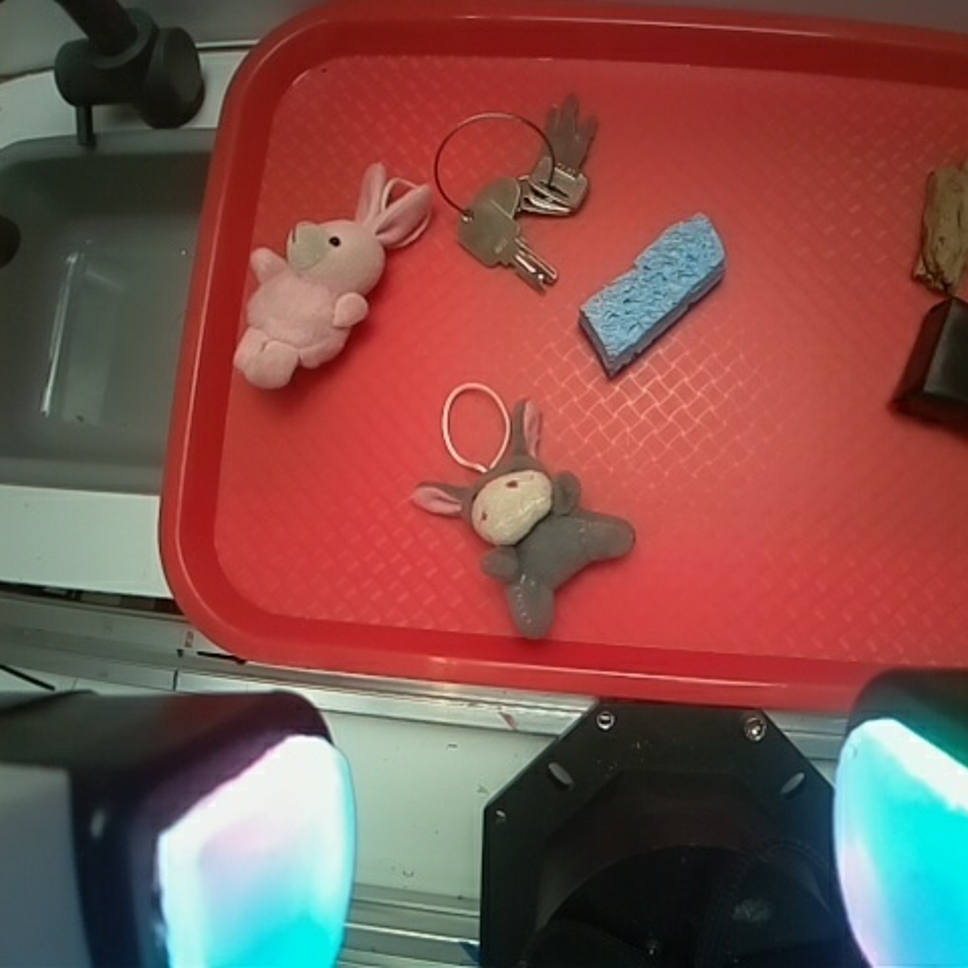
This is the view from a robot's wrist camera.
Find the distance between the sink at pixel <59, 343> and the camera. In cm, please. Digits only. 32.1
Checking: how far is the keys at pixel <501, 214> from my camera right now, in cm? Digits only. 29.8
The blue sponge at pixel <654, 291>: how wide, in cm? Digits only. 3.0
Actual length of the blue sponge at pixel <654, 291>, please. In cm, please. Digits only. 7.1
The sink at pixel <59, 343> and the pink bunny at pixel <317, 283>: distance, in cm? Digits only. 16.3
